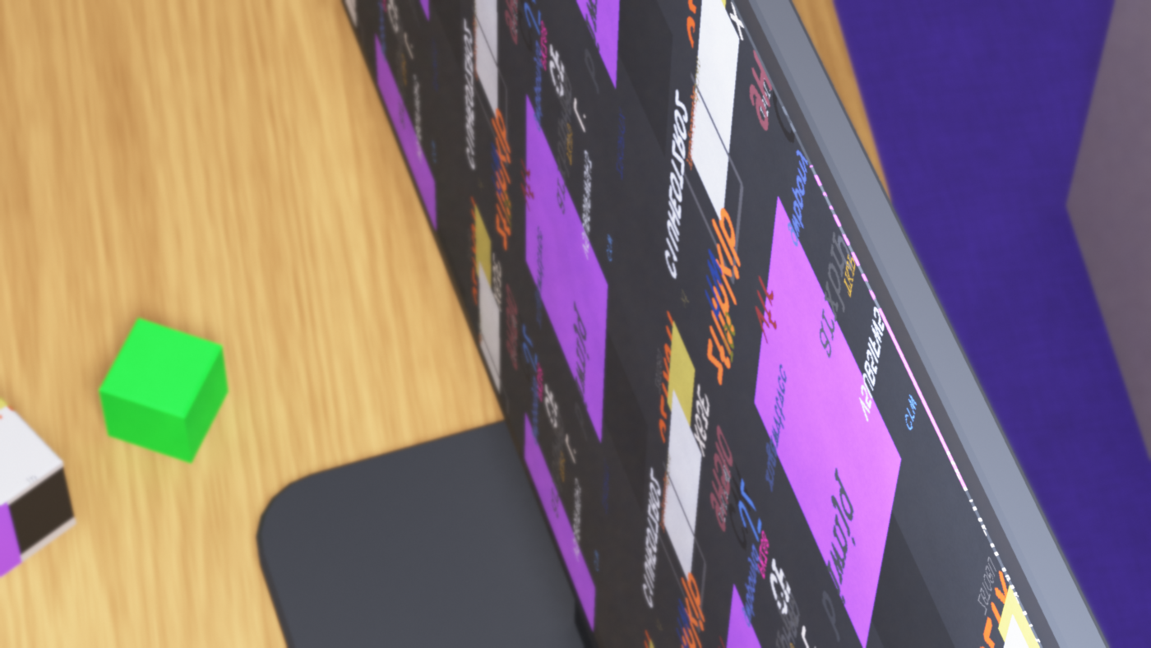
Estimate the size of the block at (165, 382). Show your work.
Actual size ~ 4.2 cm
Endpoints: (144, 447), (182, 332)
Size in pixels = sqrt((182 - 144)**2 + (447 - 332)**2) = 121 px
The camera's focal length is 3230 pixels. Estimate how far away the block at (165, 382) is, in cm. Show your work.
Distance from the camera = focal length * actual size / size in pixels = 3230 * 4.2 / 121 = 112.1 cm
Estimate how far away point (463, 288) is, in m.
1.02
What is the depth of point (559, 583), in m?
1.06
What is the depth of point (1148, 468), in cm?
181.8
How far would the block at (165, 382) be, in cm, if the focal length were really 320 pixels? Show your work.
Distance from the camera = focal length * actual size / size in pixels = 320 * 4.2 / 121 = 11.1 cm
